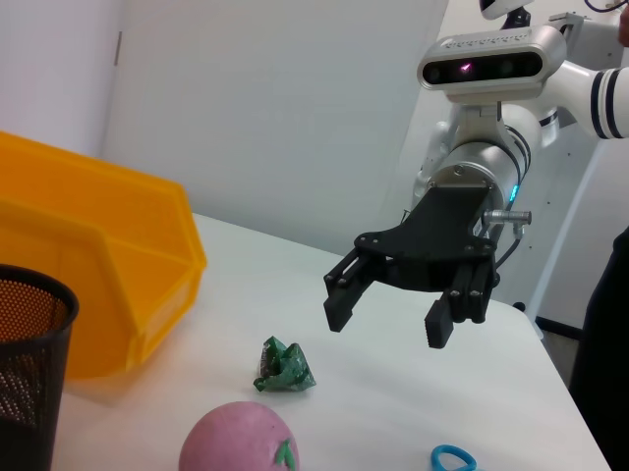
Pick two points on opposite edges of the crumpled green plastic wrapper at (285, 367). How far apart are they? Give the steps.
Physical span ≈ 3.3 cm
Endpoints: (285, 346), (285, 391)
Apparent span = 391 - 346 = 45 px
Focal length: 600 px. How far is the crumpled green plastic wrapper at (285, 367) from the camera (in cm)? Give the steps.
Distance = focal length · physical span / apparent span = 600 · 3.3 / 45 = 44.0 cm
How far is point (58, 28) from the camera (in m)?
0.634
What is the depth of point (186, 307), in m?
0.483
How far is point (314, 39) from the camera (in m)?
0.769
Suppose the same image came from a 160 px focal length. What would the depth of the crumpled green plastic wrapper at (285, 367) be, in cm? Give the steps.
Distance = focal length · physical span / apparent span = 160 · 3.3 / 45 = 11.7 cm
